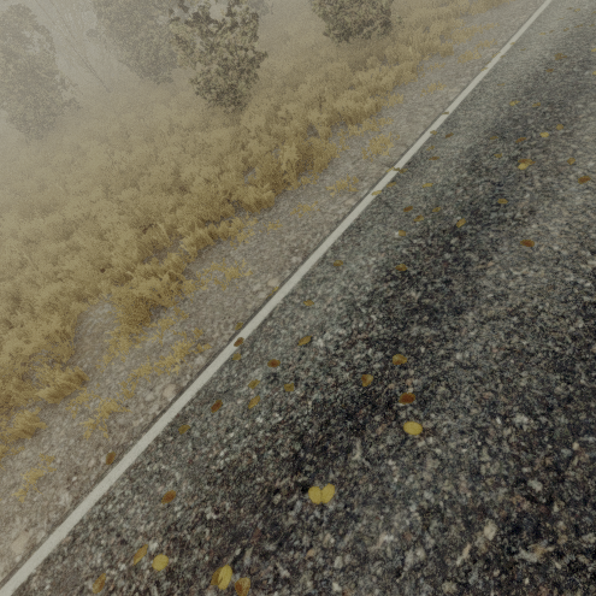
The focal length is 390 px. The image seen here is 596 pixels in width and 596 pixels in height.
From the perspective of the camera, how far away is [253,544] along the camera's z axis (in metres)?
3.17

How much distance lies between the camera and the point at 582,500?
102 inches

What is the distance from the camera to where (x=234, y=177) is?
7.68 m

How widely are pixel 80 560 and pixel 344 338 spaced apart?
320 centimetres

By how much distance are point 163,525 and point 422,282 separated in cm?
354

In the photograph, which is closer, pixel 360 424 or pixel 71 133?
pixel 360 424

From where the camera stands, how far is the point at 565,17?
8081 millimetres

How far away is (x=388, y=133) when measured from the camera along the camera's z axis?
7.57 metres

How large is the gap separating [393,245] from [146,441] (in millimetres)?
3745

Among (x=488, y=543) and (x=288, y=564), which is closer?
(x=488, y=543)

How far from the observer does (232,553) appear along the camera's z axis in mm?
3183

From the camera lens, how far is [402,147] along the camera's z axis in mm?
6955

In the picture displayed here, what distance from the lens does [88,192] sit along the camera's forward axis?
407 inches

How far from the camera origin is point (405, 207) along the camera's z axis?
548 cm

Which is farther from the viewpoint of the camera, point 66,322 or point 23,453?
point 66,322

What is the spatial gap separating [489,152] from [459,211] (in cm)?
146

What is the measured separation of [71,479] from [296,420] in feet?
9.00

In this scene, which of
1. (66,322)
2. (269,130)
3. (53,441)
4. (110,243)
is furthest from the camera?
(269,130)

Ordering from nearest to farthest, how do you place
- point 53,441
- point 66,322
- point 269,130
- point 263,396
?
point 263,396, point 53,441, point 66,322, point 269,130

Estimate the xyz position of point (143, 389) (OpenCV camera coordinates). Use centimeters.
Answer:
(-197, 117, 508)

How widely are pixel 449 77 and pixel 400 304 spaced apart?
687 centimetres

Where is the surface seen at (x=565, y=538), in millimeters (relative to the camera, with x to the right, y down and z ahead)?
(1752, 1570, 2497)

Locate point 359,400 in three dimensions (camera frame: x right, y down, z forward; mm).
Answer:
(593, 968, 3676)
